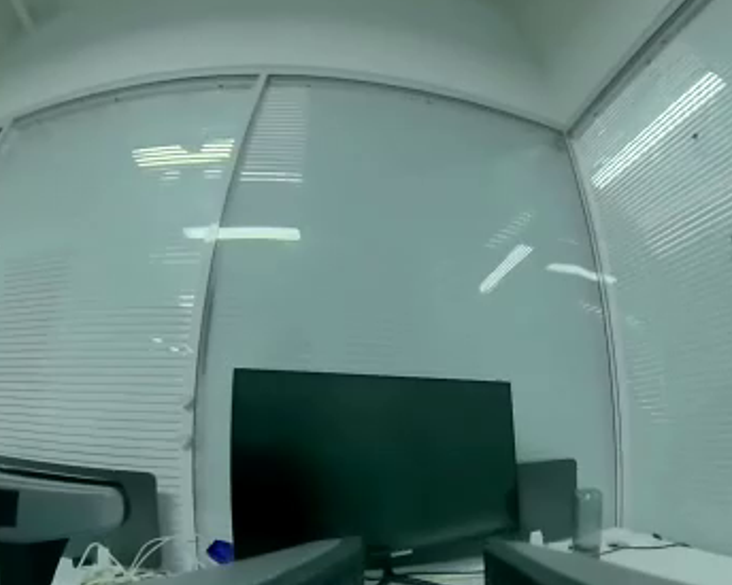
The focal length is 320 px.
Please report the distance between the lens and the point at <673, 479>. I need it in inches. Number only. 21.6
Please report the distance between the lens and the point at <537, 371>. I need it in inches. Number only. 33.6
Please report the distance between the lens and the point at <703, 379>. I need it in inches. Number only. 21.8
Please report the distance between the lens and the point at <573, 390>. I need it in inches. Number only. 33.1
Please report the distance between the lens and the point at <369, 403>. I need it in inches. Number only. 23.4
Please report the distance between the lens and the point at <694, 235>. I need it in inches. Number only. 25.7
